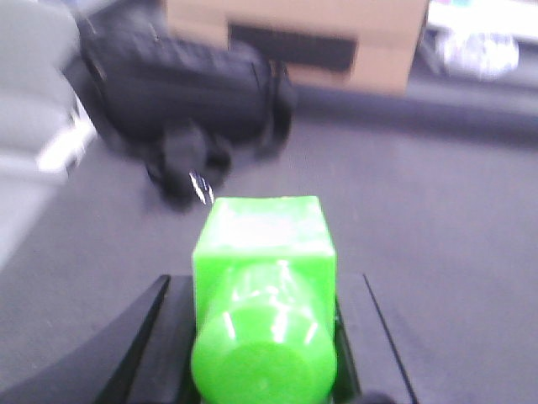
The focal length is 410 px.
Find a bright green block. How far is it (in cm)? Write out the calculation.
Position in the image: (264, 258)
Opposite edges: (195, 299), (334, 301)
Apparent size = √((334 − 195)² + (301 − 299)²) = 139 px
Actual size ≈ 3.0 cm
Distance = focal length × actual size ÷ apparent size = 410 × 3.0 ÷ 139 = 8.8 cm
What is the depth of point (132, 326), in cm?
8.5
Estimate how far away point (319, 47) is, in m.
0.746
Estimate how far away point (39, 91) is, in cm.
102.5
